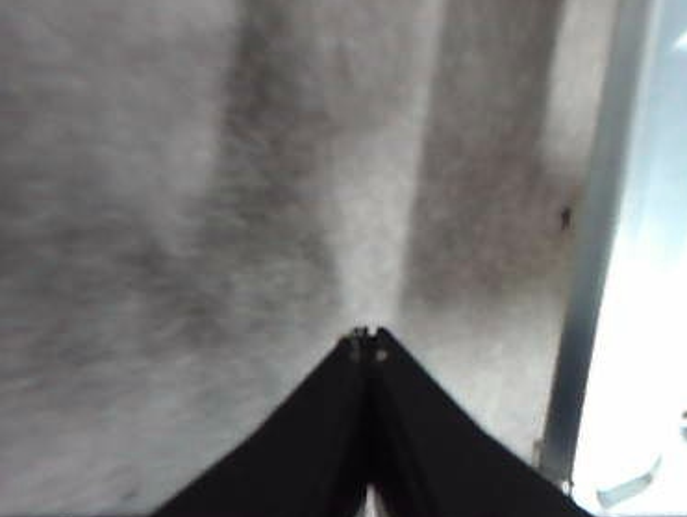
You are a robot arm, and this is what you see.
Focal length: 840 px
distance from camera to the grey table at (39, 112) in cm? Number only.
11
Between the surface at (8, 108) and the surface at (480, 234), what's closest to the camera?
surface at (8, 108)
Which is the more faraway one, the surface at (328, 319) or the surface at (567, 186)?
surface at (567, 186)
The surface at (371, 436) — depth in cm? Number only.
11
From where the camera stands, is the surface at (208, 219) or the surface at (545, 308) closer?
surface at (208, 219)
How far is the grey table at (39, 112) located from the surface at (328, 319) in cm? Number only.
6
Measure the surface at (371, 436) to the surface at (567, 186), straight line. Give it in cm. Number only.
9
